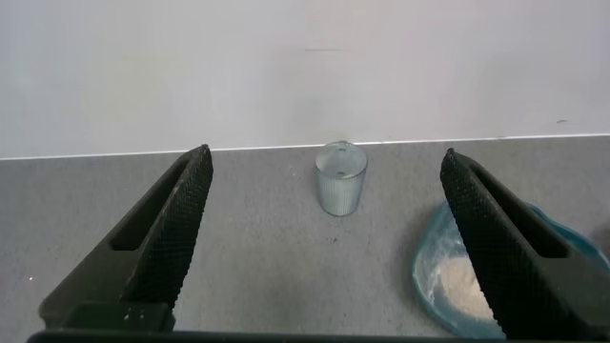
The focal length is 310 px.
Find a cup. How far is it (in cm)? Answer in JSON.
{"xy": [340, 178], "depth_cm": 46.0}
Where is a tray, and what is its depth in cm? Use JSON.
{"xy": [426, 262], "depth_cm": 43.2}
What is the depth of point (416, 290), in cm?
36.8
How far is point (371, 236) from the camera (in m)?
0.51
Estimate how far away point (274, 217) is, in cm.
55.2
